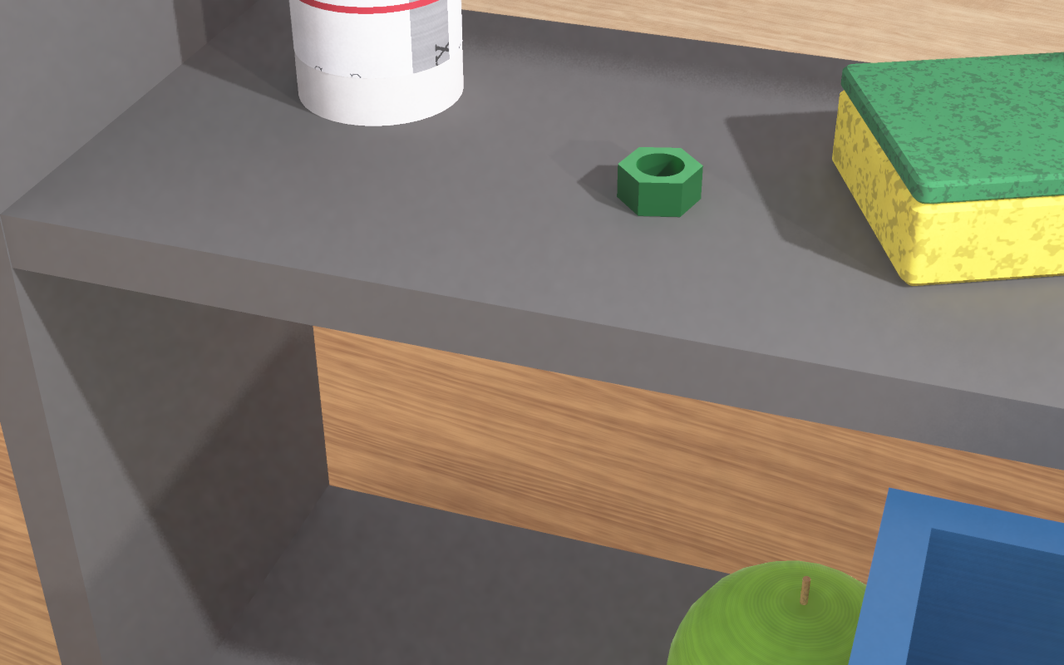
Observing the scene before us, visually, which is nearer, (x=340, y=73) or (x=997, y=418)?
(x=997, y=418)

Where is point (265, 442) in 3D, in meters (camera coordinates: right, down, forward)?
(-0.101, 0.042, 0.593)

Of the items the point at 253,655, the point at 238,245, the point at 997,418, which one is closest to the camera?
the point at 997,418

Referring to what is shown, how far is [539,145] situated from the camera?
438mm

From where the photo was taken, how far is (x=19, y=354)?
0.43 metres

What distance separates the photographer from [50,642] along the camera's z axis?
610 mm

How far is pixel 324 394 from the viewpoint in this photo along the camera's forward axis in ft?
2.44

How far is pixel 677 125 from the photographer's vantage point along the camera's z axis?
44.7 cm

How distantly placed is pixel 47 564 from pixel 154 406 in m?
0.06

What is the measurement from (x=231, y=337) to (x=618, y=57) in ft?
0.56

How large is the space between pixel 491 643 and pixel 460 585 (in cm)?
3.4

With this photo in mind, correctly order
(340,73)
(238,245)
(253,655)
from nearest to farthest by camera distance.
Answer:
1. (238,245)
2. (340,73)
3. (253,655)

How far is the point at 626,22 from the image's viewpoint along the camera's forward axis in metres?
3.04

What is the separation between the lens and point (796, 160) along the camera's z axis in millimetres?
430

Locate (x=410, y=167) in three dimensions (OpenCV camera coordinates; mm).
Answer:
(-33, -45, 427)

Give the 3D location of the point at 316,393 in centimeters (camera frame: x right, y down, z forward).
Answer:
(-8.7, 2.5, 63.1)

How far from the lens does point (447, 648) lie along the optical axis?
584mm

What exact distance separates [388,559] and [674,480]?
0.14 metres

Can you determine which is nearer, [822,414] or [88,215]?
[822,414]

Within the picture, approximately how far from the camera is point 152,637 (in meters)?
0.53

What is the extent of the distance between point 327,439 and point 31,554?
0.14 m

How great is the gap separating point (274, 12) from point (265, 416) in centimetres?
15.7
